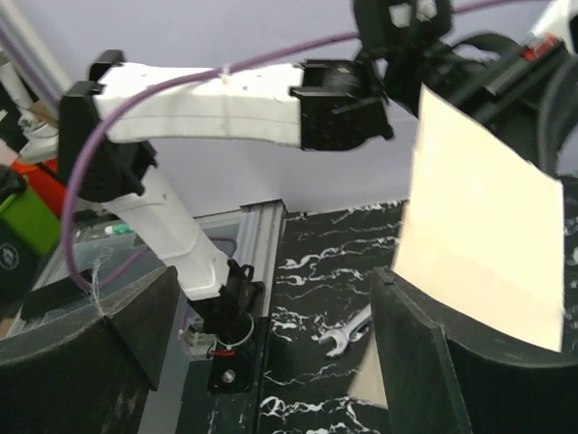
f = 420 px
- Which of point [0, 37] and point [11, 224] is at the front, depth-wise?
- Point [0, 37]
- Which of point [175, 415] and point [105, 269] is at the front, depth-wise?
- Point [175, 415]
- Which of point [328, 178] and point [173, 284] is at the front, depth-wise?
- Point [173, 284]
- Depth of point [156, 408] from the viewer?
- Approx. 63.5 cm
- Could you tell me how far apart point [175, 415] and point [328, 178] really are?
- Approx. 49.4 cm
- If I drew a straight line from point [11, 224] to point [156, 408], how long would it be?
- Approx. 207.2 cm
